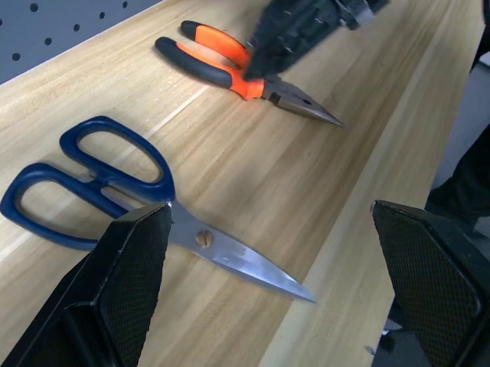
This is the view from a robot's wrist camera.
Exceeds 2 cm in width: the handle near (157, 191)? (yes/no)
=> Yes.
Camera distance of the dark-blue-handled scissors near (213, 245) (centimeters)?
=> I'd say 17.4 cm.
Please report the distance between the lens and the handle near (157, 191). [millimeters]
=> Its depth is about 182 mm.
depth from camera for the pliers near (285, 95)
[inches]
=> Around 9.4 in.
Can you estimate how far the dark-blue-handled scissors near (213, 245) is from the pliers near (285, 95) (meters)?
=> Around 0.134 m.
